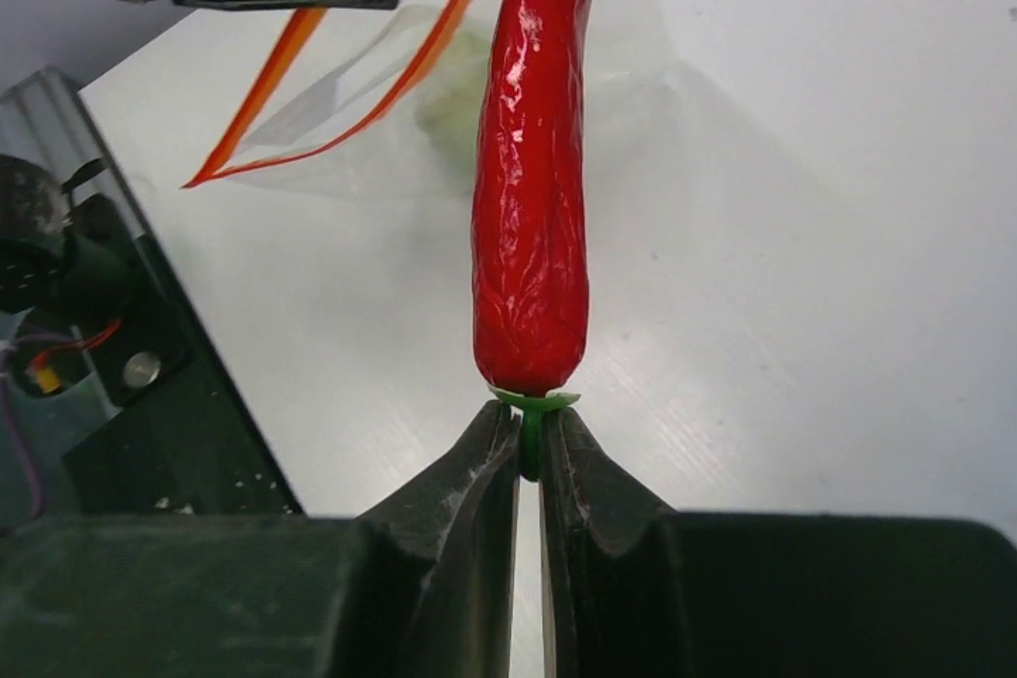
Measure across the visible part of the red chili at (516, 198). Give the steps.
True span ≈ 2.3 cm
Edge pixels: (473, 198), (582, 198)
Span in the image = 582 − 473 = 109 px
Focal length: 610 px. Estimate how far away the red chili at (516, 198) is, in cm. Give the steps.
Depth = focal length × true span / span in the image = 610 × 2.3 / 109 = 12.9 cm
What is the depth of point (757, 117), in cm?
45.5
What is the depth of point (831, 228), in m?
0.419
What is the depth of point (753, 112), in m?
0.457
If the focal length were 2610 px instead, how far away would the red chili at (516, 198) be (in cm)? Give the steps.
Depth = focal length × true span / span in the image = 2610 × 2.3 / 109 = 55.1 cm
